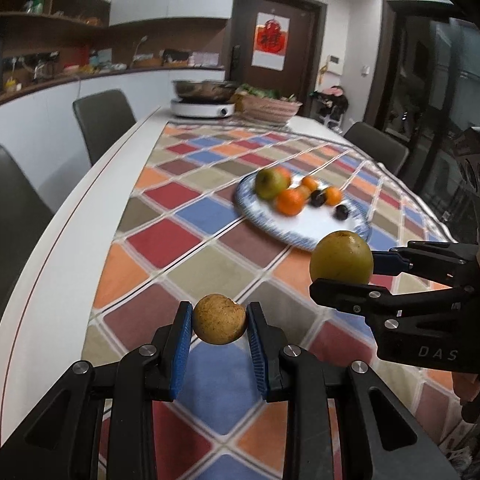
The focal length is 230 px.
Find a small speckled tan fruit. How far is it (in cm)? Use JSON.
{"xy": [219, 319], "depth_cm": 10.2}
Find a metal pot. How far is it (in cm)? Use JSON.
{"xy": [203, 98], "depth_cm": 67.3}
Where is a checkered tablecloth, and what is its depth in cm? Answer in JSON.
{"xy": [185, 236], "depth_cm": 26.4}
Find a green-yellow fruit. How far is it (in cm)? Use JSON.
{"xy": [340, 257], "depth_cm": 12.7}
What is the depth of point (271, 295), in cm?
21.3
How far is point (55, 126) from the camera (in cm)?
74.2
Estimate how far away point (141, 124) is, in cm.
64.5
